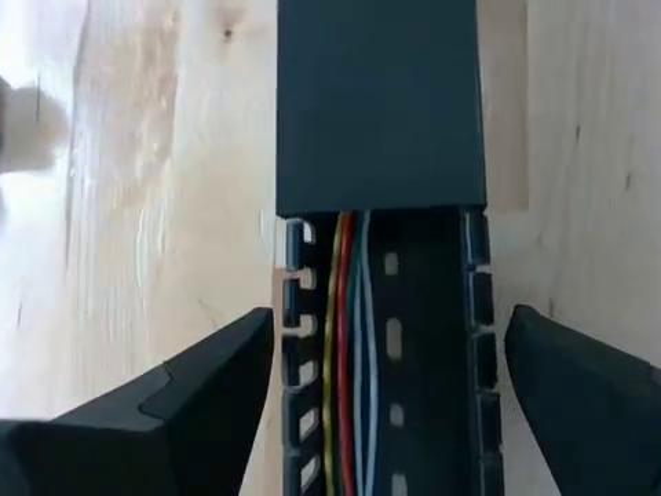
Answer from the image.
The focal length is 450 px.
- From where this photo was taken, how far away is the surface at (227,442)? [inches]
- I'd estimate 3.1in.
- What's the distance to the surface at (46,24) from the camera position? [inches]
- Depth: 8.0in.
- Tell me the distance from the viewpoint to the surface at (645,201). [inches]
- The camera is 5.7in from the surface at (645,201).
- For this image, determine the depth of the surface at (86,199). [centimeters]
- 18.9cm, roughly.
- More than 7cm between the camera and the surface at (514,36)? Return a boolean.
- true
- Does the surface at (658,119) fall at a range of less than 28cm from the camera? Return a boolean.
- true
